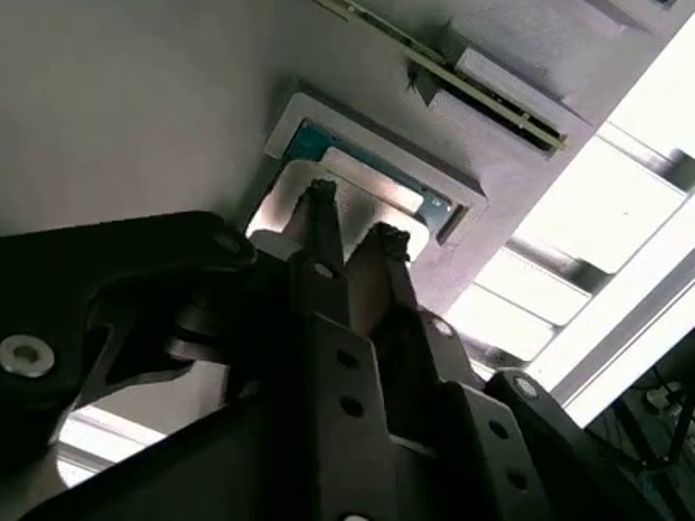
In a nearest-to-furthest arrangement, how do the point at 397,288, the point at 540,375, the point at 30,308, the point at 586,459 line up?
1. the point at 30,308
2. the point at 586,459
3. the point at 397,288
4. the point at 540,375

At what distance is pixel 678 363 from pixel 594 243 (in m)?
1.170

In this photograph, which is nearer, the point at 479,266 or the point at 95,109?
the point at 95,109

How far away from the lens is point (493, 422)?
0.313 ft

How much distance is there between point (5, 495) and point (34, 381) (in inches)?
0.49

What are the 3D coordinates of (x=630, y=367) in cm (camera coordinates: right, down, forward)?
(9.6, 3.7, 21.7)

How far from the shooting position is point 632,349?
21.3 centimetres

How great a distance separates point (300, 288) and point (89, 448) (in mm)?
167

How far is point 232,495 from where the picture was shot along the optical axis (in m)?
0.069

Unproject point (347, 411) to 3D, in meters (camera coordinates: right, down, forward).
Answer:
(0.000, 0.021, 0.085)

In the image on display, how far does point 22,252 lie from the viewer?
8.2 cm

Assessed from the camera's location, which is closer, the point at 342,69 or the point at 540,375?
the point at 342,69

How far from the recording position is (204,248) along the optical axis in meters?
0.104

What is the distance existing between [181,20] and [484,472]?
125mm

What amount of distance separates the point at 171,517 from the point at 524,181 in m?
0.139

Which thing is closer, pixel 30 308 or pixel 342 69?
pixel 30 308

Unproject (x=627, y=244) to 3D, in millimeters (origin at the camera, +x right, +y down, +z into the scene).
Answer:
(85, -5, 195)

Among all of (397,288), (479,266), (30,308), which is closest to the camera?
(30,308)

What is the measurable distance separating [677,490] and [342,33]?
996 millimetres

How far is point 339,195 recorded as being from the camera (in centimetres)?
16.0

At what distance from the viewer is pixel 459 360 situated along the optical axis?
12.0 cm

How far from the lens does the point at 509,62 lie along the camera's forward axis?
0.159m

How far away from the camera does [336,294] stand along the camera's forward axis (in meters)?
0.114
